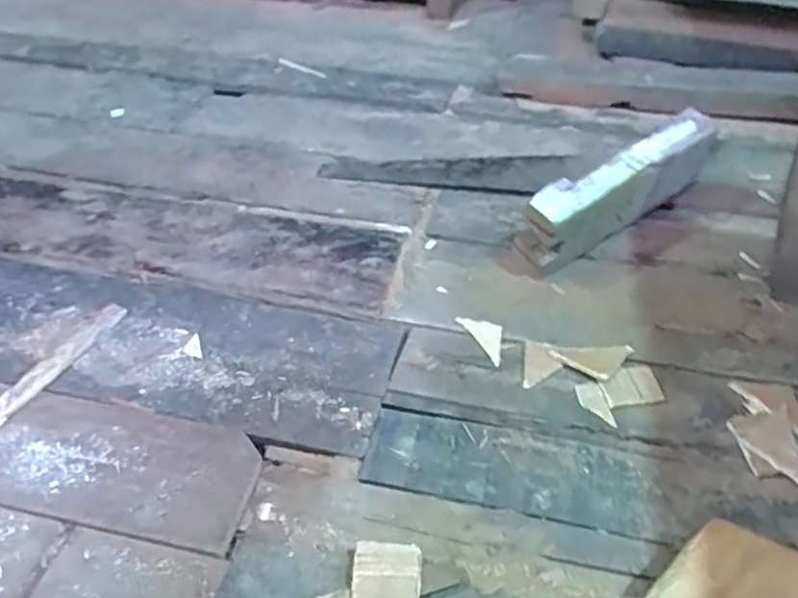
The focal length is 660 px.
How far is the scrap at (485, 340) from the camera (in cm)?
81.8
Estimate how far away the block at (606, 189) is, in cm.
93.2
